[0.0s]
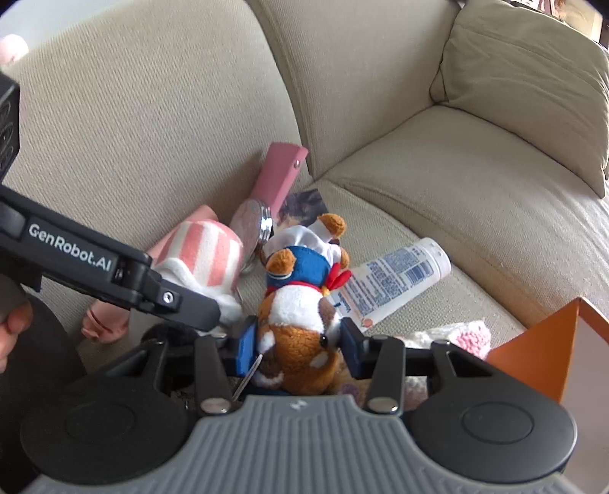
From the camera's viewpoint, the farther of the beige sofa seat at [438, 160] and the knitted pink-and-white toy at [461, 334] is the beige sofa seat.
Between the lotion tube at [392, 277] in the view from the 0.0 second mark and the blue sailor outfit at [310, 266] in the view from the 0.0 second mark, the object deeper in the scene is the lotion tube.
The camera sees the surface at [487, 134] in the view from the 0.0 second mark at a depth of 0.394 m.
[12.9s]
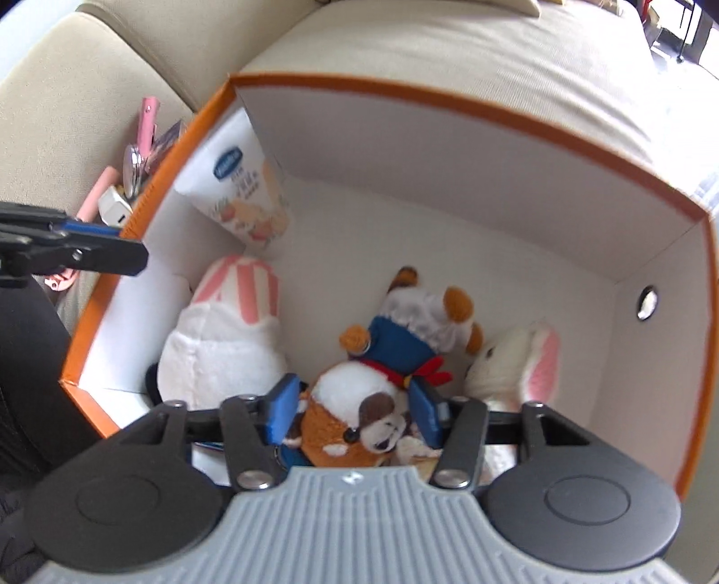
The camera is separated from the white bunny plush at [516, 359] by 0.148 m.
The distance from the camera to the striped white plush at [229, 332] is 0.175 m.
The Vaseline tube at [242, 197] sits 0.188 m from the camera.
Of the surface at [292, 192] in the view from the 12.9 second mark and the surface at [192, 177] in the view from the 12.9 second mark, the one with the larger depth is the surface at [292, 192] in the view from the 12.9 second mark.
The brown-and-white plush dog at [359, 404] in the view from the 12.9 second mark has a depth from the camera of 0.143 m.
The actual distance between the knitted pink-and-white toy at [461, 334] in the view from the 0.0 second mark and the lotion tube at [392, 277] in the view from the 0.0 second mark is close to 0.085 m.
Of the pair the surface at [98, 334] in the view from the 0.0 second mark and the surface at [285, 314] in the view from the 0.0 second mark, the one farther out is the surface at [98, 334] in the view from the 0.0 second mark.
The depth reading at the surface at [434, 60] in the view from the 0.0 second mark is 0.449 m.
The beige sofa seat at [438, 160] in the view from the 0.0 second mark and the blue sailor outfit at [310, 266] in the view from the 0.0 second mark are 0.312 m apart.
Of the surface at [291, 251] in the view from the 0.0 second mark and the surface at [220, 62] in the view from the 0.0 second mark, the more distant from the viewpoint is the surface at [220, 62] in the view from the 0.0 second mark.
